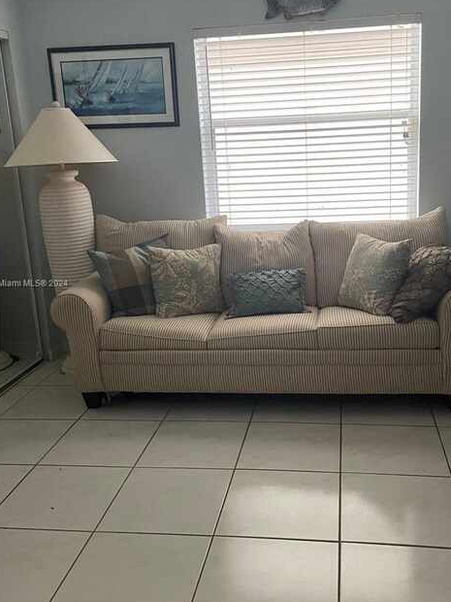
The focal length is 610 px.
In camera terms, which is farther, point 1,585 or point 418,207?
point 418,207

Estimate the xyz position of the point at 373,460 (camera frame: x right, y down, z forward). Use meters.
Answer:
(0.65, 0.70, 2.69)

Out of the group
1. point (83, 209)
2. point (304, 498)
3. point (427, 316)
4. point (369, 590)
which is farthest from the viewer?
point (83, 209)

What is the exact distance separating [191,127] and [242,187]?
20.0 inches

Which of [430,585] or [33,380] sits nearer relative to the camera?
[430,585]

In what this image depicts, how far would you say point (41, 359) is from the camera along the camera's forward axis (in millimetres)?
4224

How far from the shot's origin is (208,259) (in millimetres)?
3551

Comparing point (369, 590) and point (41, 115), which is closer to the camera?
point (369, 590)

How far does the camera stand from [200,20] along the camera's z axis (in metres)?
3.77

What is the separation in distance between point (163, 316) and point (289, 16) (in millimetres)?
1954

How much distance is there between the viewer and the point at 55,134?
3.54 m

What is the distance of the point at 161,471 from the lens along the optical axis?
2.74 m

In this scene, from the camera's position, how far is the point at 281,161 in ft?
12.9

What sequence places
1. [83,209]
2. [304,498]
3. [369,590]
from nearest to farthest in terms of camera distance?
[369,590]
[304,498]
[83,209]

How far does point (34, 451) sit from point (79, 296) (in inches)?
31.4

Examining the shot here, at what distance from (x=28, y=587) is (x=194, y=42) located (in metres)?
3.14

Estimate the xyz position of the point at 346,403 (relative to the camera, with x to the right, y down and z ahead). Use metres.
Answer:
(0.65, 0.55, 3.26)

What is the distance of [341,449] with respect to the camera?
281 cm

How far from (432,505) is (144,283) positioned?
1.93 meters

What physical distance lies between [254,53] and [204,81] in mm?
362

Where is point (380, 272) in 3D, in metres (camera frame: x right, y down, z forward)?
(0.82, -0.15, 3.18)

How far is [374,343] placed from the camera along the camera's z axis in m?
3.04

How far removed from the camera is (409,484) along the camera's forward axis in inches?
97.8
